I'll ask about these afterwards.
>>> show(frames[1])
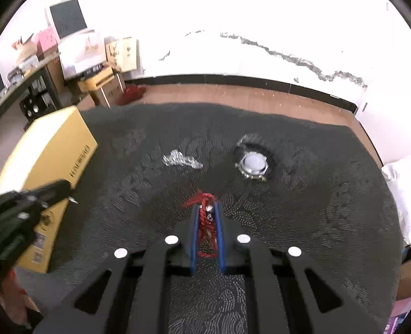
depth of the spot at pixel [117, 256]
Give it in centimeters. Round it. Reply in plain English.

About 6 cm from the camera.

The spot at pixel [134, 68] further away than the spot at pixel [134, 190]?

Yes

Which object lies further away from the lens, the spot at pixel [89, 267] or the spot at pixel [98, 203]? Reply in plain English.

The spot at pixel [98, 203] is the more distant one.

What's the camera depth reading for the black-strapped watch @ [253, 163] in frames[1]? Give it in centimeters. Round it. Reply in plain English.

That's 23 cm.

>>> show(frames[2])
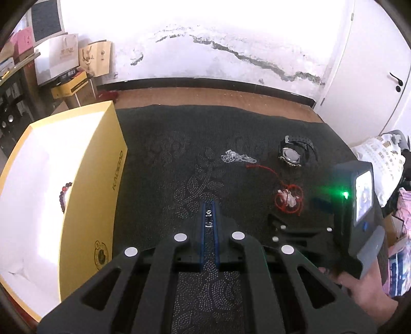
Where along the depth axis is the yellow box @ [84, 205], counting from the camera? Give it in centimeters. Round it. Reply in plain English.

Maybe 12 cm.

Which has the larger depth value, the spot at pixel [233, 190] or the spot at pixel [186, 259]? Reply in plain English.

My answer is the spot at pixel [233, 190].

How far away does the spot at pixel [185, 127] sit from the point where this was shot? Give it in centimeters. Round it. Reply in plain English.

About 33 cm from the camera.

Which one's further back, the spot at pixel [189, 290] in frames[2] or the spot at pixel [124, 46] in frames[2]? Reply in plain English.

I'd go with the spot at pixel [124, 46] in frames[2].

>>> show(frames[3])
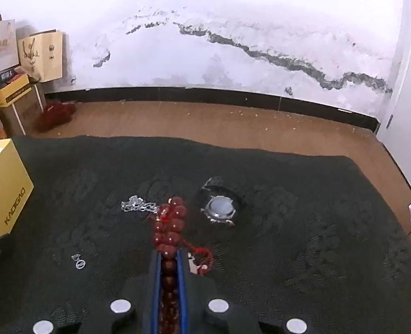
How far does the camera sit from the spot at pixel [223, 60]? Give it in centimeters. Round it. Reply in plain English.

Approximately 144 cm.

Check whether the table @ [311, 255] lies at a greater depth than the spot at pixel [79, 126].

No

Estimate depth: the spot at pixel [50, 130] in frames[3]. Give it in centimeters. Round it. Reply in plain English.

Somewhere near 134 cm.

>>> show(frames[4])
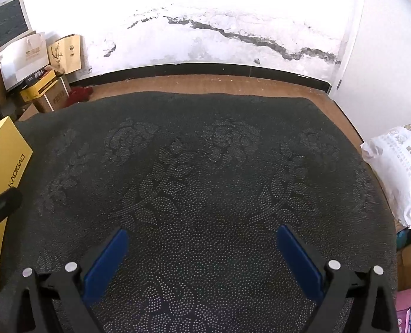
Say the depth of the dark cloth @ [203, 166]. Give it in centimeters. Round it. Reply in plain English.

Approximately 23 cm.

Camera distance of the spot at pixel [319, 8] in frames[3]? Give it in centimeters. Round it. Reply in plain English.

115 cm from the camera.

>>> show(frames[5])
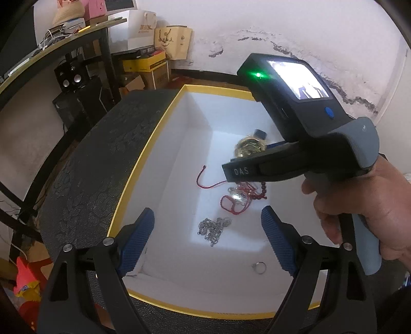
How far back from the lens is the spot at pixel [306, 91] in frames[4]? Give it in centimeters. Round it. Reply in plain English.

About 132 cm from the camera.

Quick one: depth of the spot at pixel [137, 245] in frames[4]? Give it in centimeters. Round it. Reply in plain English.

I'd estimate 17 cm.

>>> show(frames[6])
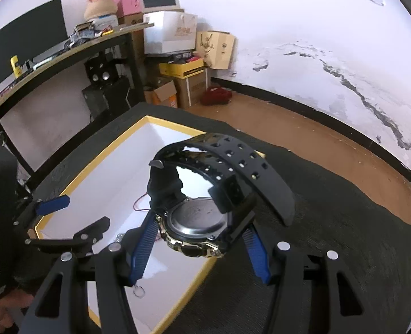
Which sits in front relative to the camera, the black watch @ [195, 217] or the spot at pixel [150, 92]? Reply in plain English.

That's the black watch @ [195, 217].

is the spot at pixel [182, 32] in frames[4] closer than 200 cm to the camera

Yes

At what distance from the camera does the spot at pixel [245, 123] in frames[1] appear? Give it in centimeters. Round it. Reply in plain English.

32 cm from the camera.

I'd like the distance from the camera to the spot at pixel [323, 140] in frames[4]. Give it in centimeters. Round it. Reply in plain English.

Its depth is about 28 cm.

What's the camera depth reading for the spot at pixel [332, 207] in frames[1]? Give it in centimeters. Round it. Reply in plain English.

19 cm, roughly.

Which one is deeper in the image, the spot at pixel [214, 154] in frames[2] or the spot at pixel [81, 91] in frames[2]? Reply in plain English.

Looks like the spot at pixel [81, 91] in frames[2].

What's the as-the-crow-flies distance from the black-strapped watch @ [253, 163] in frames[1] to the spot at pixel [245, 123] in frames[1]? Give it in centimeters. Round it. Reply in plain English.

I'd say 12 cm.

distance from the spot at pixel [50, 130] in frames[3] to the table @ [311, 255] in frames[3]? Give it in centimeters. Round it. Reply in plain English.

Estimated: 156 cm.

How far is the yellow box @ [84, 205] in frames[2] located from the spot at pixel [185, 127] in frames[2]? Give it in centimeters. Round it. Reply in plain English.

It comes to 25 cm.

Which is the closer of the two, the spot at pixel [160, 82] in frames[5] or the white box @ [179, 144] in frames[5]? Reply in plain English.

Should be the white box @ [179, 144] in frames[5].

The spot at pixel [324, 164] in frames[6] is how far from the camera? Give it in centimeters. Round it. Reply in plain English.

I'd estimate 96 cm.

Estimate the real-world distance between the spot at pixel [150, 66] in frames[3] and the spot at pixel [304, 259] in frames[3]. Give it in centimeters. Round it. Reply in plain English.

It comes to 148 cm.

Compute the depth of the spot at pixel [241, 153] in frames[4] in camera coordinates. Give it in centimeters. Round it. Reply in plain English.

Looks like 25 cm.

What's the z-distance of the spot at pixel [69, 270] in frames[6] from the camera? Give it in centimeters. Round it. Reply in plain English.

5 cm.

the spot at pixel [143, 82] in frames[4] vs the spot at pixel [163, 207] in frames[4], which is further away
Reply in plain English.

Farther: the spot at pixel [143, 82] in frames[4]

